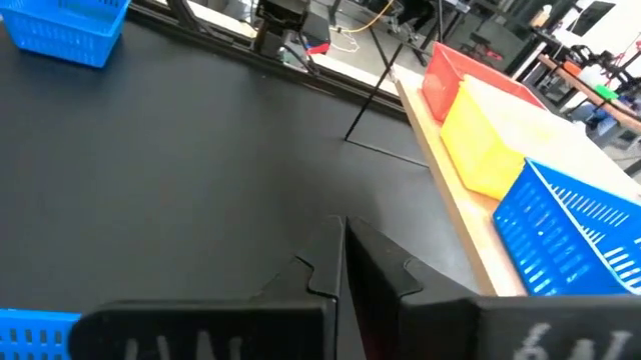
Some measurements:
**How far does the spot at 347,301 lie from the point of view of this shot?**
33.4 cm

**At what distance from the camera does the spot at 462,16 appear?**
402.6 cm

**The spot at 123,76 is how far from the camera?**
44.2 cm

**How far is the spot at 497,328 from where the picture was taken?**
3.6 cm

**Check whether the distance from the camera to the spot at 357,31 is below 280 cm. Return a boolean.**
False

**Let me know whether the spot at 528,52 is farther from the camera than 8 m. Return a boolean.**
False

